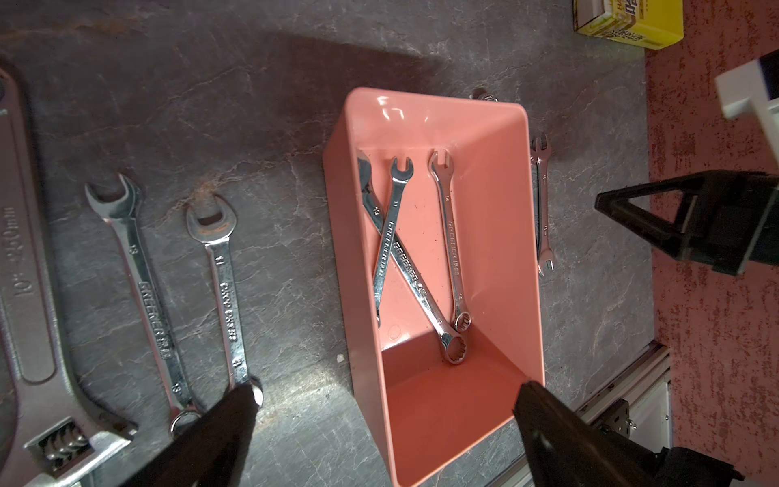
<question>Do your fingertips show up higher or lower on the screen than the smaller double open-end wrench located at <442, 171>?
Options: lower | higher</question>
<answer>lower</answer>
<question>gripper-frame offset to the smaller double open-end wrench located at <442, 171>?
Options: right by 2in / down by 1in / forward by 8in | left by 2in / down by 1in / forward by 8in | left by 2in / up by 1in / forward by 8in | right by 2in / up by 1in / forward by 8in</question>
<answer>right by 2in / up by 1in / forward by 8in</answer>
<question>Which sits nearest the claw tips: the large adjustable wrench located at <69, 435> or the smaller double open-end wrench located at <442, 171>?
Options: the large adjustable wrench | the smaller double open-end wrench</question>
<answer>the large adjustable wrench</answer>
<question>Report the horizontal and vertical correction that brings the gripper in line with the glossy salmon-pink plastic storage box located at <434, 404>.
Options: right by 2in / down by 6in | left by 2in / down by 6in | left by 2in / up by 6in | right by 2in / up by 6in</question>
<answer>right by 2in / down by 6in</answer>
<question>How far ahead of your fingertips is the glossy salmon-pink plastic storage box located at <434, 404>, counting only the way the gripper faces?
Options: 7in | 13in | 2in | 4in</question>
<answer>4in</answer>
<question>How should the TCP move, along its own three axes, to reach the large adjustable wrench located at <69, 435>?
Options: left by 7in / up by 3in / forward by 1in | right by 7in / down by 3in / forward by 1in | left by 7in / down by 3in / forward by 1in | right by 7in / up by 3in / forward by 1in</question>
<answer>left by 7in / down by 3in / forward by 1in</answer>
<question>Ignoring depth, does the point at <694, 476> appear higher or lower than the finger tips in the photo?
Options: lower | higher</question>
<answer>lower</answer>
